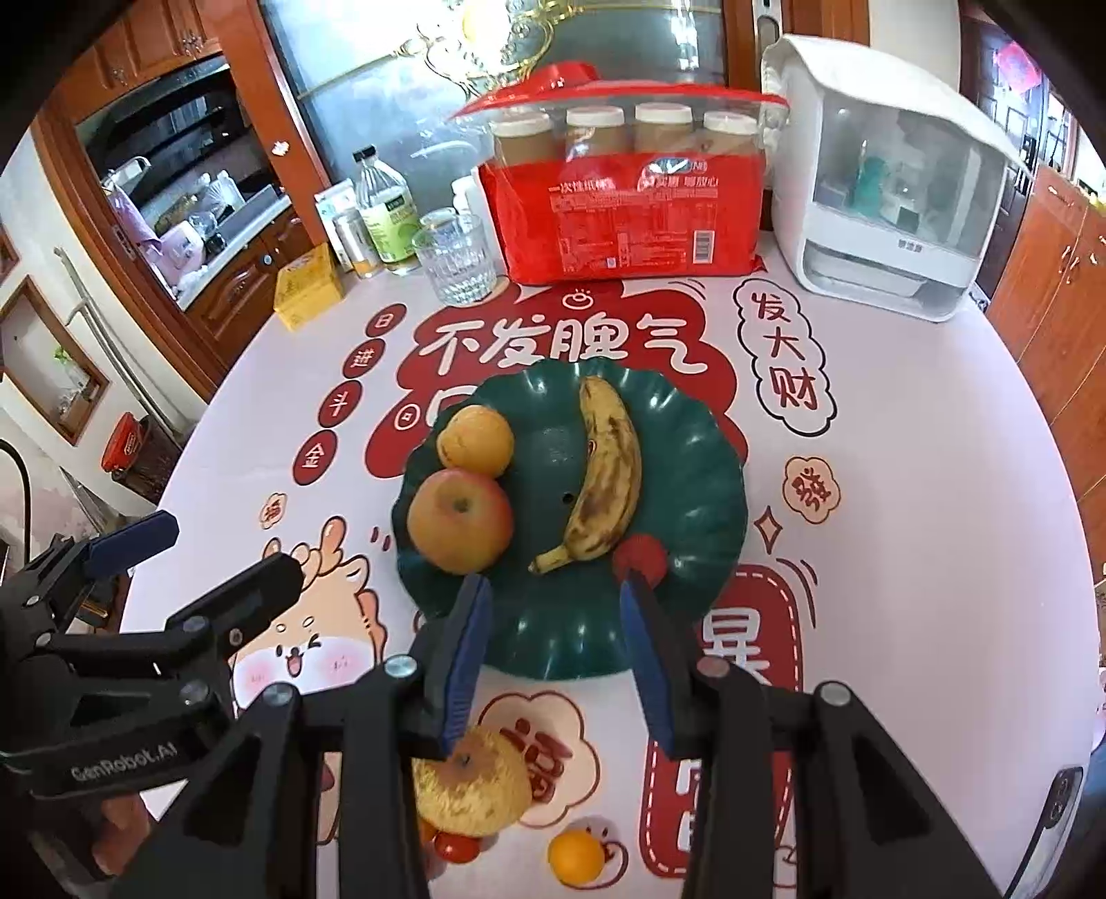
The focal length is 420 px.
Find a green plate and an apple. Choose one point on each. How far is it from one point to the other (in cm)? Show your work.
Green plate: pixel (554, 628), depth ≈ 24.4 cm
Apple: pixel (458, 516), depth ≈ 24.0 cm
Difference across the image ≈ 8.8 cm
Depth difference = 24.4 − 24.0 = 0.4 cm
Distance = √(difference across the image² + depth difference²) = √(8.8² + 0.4²) = 8.8 cm
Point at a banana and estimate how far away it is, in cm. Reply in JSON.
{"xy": [605, 507], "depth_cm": 25.0}
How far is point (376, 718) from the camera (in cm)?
6.2
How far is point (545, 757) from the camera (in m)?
0.211
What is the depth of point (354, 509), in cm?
32.5
